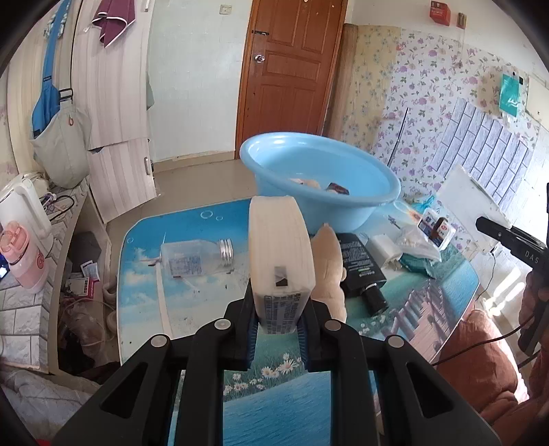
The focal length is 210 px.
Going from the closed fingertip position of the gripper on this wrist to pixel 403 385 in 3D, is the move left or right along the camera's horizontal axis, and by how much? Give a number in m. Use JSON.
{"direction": "right", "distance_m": 0.040}

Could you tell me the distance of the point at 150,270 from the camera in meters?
0.219

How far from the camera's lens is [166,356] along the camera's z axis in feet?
0.201

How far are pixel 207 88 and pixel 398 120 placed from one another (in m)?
1.435

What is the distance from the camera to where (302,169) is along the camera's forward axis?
1.312 ft

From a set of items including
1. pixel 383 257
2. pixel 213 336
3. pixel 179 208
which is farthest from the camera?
pixel 179 208

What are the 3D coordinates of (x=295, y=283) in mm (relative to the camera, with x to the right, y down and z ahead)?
(6, 17, 67)

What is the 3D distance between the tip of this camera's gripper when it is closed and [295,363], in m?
0.095

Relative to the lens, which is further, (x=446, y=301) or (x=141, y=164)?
(x=141, y=164)

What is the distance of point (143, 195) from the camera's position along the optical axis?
93.3 cm

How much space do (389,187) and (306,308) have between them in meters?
0.260

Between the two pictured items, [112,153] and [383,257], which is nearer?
[383,257]

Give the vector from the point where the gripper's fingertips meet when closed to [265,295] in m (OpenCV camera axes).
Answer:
(-0.003, -0.013, -0.064)

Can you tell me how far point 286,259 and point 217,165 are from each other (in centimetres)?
168.0

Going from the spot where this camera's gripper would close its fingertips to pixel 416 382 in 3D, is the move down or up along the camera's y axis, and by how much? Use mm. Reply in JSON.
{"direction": "down", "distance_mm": 19}

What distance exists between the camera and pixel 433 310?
21.3 cm

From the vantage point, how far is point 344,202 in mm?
209

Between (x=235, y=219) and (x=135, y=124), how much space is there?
2.249ft

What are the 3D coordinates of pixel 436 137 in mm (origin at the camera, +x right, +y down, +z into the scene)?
(1098, -629, 1024)

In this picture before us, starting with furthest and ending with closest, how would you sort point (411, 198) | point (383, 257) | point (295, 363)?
point (411, 198), point (383, 257), point (295, 363)

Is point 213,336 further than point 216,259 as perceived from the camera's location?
No

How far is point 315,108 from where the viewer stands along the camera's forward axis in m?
1.718

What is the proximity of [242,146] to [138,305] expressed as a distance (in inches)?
9.99

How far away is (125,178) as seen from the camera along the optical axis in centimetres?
79.8

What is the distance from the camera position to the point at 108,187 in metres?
0.738

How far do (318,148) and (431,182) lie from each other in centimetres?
128.5

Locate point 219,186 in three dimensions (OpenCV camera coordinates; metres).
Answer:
(-0.383, -0.293, 1.371)
